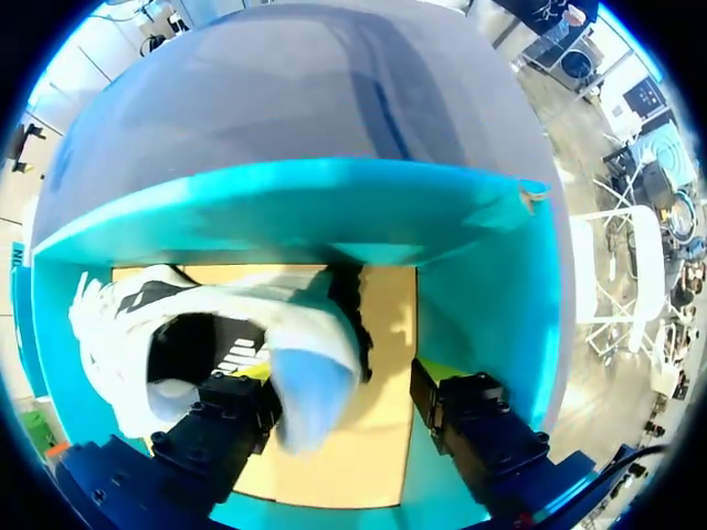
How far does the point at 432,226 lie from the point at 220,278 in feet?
0.577

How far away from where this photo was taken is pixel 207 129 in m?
0.198

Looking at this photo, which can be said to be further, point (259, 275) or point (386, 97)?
point (386, 97)

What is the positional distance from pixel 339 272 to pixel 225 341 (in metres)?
0.103

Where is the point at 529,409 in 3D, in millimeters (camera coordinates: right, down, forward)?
(59, 46, 50)

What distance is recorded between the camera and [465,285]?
4.17 inches

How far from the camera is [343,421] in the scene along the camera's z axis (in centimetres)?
17.5

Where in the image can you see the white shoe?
(134,332)

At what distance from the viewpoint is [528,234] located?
5.8 centimetres

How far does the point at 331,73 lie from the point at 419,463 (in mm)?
419

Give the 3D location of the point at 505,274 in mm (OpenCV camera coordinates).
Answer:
(56, 1, 72)

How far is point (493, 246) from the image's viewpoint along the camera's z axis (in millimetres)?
80

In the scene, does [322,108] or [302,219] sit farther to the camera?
[322,108]

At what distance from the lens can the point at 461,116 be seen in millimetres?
206

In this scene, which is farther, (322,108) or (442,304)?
(322,108)

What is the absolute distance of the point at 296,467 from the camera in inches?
6.63

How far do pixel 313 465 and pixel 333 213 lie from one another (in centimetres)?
23.5

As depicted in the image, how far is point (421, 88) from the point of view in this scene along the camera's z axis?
208 millimetres
